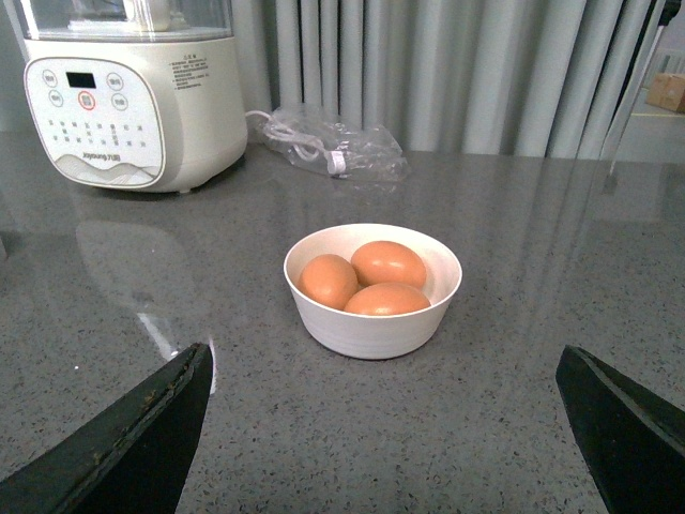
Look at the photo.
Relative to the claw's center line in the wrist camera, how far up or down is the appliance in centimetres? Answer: up by 1.4cm
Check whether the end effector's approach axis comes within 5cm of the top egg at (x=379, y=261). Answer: no
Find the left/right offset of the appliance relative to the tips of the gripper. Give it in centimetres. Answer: left by 21.3cm
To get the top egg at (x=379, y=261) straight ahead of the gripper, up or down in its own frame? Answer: down
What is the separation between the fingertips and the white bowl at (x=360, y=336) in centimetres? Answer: about 15.2cm
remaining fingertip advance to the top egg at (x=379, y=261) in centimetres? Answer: about 18.8cm
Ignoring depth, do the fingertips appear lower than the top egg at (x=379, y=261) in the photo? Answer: yes
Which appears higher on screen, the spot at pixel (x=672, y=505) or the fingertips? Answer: the fingertips
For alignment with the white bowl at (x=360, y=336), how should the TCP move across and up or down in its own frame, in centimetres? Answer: right by 0.2cm; down by 9.4cm
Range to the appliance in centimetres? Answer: about 40.7cm
